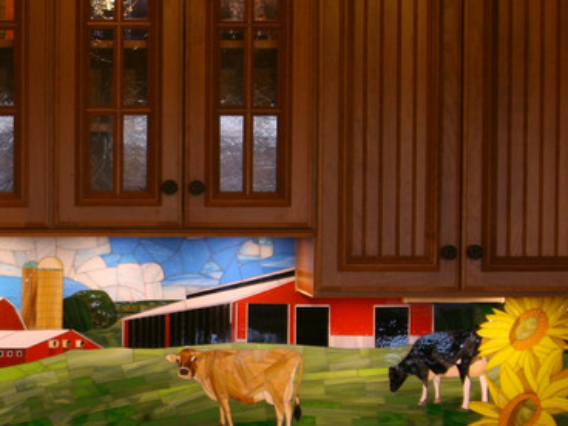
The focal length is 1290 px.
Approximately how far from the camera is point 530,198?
11.2ft

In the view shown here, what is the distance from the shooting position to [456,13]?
11.1 feet

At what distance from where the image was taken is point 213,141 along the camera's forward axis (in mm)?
3295

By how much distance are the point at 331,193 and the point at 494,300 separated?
2.00 feet

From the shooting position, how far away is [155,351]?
3564 mm

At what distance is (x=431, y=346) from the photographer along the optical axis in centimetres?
366

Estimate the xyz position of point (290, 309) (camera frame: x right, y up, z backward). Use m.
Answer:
(0.02, -0.27, -3.61)

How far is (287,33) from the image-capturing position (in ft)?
10.9

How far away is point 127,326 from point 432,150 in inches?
37.6

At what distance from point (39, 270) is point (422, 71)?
1.15 meters

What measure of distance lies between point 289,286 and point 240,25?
752 millimetres

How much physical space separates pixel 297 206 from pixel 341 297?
0.27m

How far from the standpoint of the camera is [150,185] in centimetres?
327

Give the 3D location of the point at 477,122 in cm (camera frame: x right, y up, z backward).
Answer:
(49, 23, -337)

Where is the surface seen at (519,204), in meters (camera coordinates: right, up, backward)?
(0.60, 0.02, -3.40)

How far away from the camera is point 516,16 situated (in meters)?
3.40

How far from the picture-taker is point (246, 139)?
3.31 metres

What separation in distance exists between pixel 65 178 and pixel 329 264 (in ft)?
2.32
